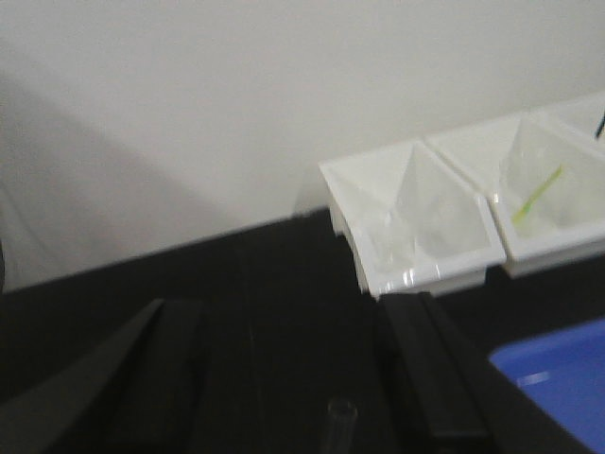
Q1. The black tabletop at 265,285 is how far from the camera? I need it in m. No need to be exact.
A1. 0.66 m

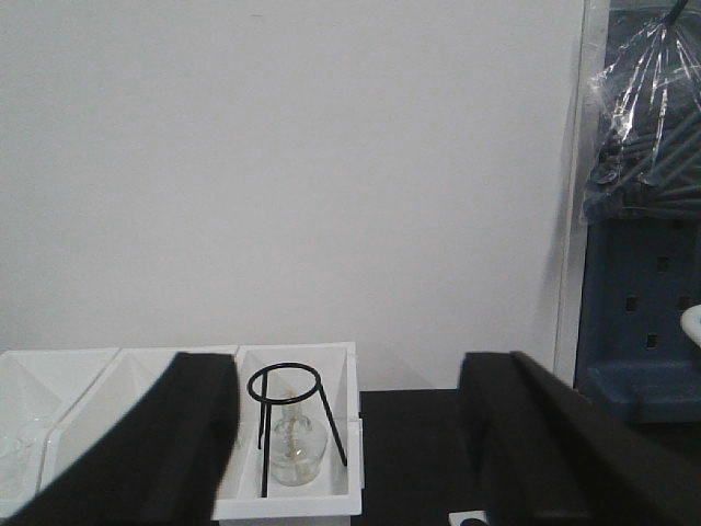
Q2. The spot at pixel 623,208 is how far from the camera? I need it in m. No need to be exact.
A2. 0.63 m

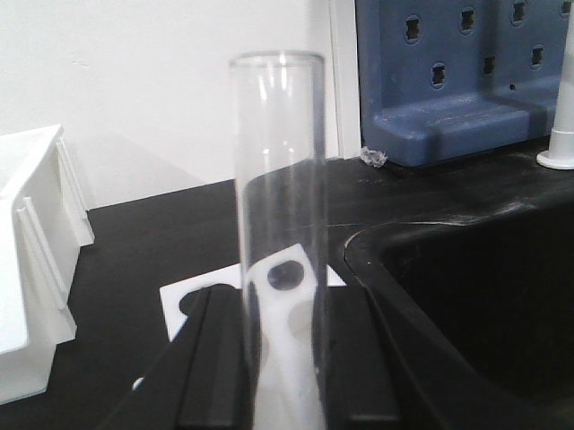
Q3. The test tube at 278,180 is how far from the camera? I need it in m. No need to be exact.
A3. 0.09 m

